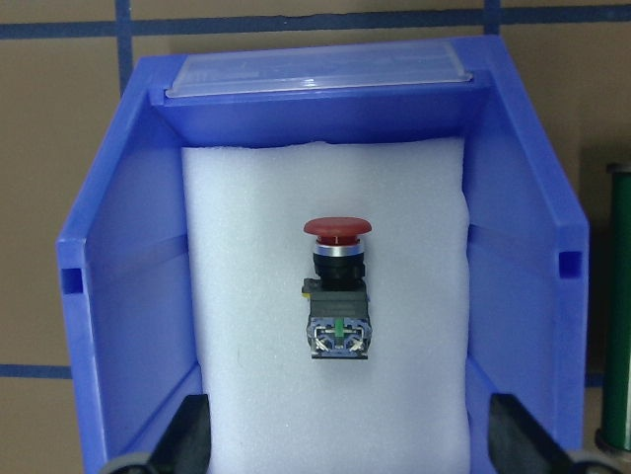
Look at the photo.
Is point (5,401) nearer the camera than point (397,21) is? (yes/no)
no
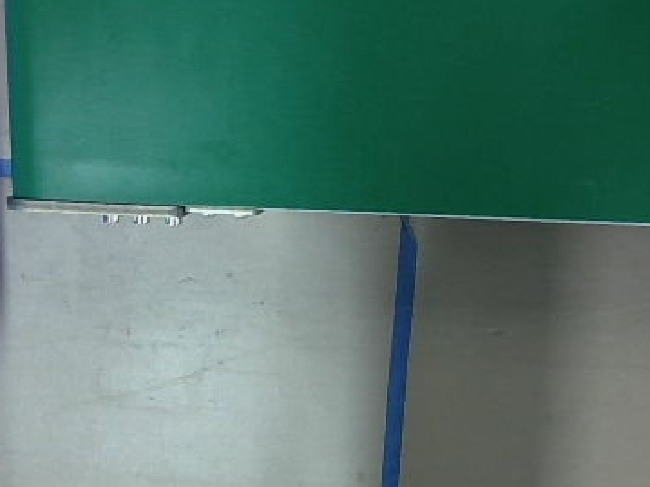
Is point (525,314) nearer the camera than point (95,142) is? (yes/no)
no
